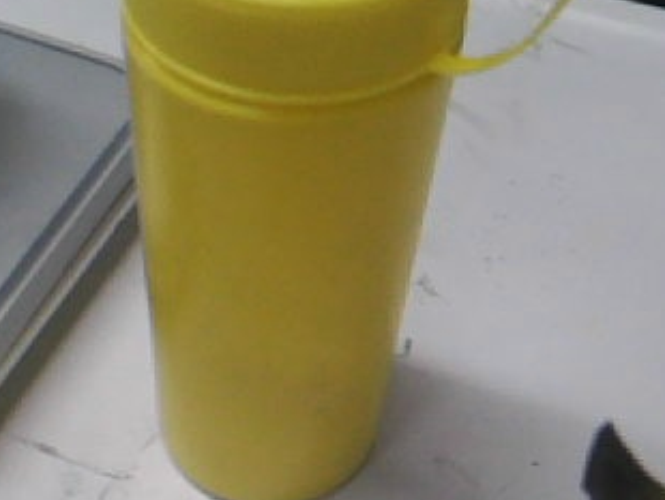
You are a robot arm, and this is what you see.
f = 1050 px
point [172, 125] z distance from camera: 18.6 cm
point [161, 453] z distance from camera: 28.9 cm
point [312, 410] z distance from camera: 24.8 cm
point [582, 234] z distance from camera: 35.6 cm
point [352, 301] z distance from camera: 22.1 cm
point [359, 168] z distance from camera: 18.9 cm
